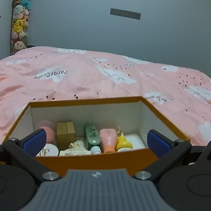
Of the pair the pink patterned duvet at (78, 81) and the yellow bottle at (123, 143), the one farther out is the pink patterned duvet.
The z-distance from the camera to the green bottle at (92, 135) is 14 in.
